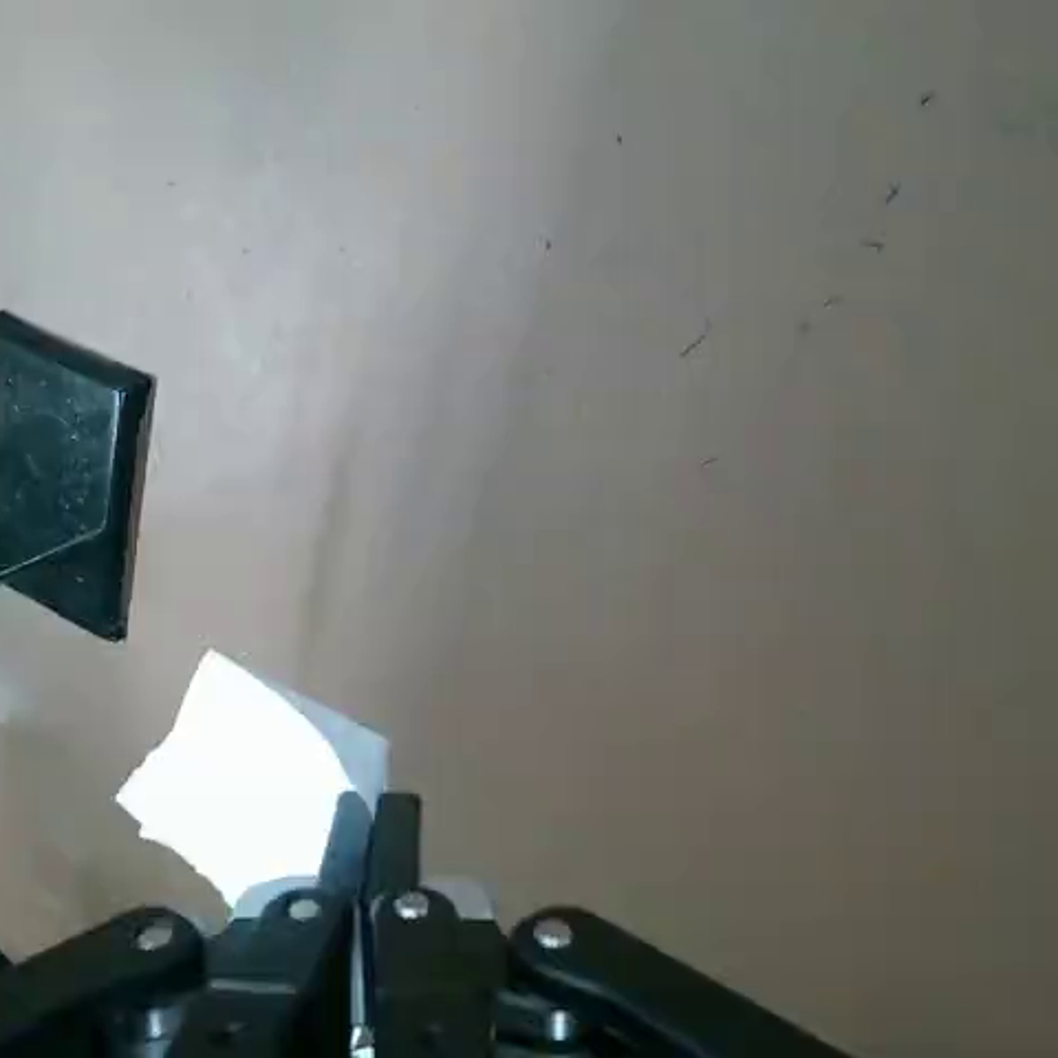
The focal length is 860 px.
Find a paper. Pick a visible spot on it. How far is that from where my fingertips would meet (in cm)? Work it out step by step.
Where the fingertips would meet: at (383, 831), depth ≈ 15.6 cm
Paper: at (254, 765), depth ≈ 17.6 cm
Forward = object depth - fingertip depth = 17.6 - 15.6 = 2.0 cm
Right of the fingertips ≈ -2.8 cm
Down from the fingertips ≈ -0.7 cm
Distance = √(forward² + right² + down²) = √(2.0² + (-2.8)² + (-0.7)²) = 3.5 cm
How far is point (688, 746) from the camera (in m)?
0.474
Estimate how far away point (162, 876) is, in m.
0.713
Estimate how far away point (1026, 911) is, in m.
0.428
